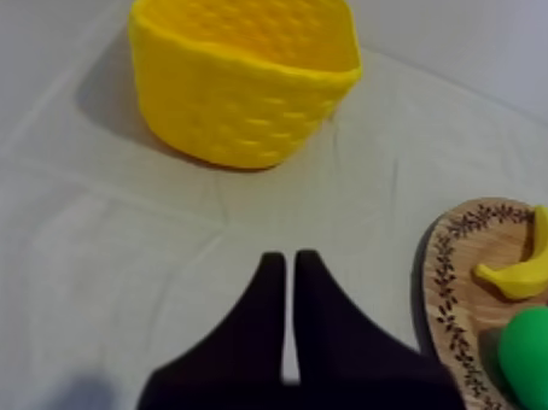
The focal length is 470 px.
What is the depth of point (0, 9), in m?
0.499
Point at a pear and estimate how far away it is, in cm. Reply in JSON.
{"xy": [537, 350], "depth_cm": 29.7}
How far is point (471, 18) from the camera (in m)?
0.626
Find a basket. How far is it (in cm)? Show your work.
Location: (240, 119)
Edges: (133, 63), (361, 63)
Span in the image = 361 − 133 = 228 px
True span ≈ 18.6 cm
Distance from the camera = focal length × true span / span in the image = 470 × 18.6 / 228 = 38.3 cm
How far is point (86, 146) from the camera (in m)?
0.380
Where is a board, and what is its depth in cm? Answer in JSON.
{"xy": [447, 306], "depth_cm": 35.6}
